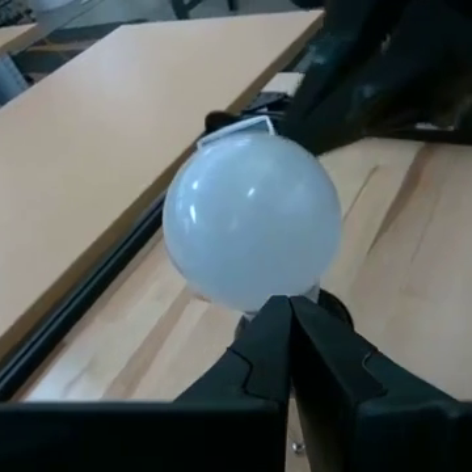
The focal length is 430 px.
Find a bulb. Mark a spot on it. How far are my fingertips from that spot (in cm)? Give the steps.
Where the fingertips would meet: pixel (289, 313), depth ≈ 11.0 cm
Bulb: pixel (251, 214), depth ≈ 12.4 cm
Ahead = object depth - fingertip depth = 12.4 - 11.0 = 1.4 cm
Right of the fingertips ≈ -1.0 cm
Down from the fingertips ≈ -2.6 cm
Straight-line distance = √(ahead² + right² + down²) = √(1.4² + (-1.0)² + (-2.6)²) = 3.1 cm
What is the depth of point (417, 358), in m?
0.379
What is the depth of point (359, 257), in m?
0.476
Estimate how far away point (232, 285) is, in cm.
12.9
